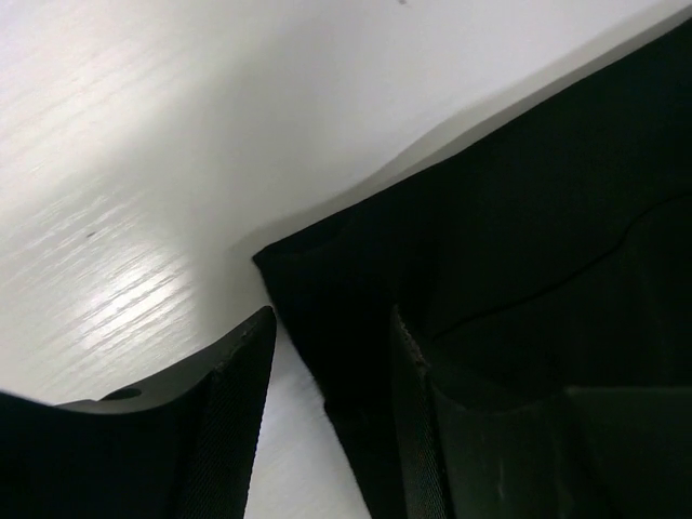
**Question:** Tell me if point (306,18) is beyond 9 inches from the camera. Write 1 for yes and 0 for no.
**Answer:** 0

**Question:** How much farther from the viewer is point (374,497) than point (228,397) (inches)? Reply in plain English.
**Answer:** Something like 3.6 inches.

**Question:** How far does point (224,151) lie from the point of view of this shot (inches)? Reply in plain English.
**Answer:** Maybe 5.4 inches.

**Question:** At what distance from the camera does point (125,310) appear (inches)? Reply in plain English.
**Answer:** About 5.6 inches.

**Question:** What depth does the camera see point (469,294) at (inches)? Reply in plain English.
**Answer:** About 6.5 inches.

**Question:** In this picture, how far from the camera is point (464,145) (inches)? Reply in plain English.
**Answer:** Approximately 6.1 inches.

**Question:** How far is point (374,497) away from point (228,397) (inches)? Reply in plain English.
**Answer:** Roughly 4.8 inches.

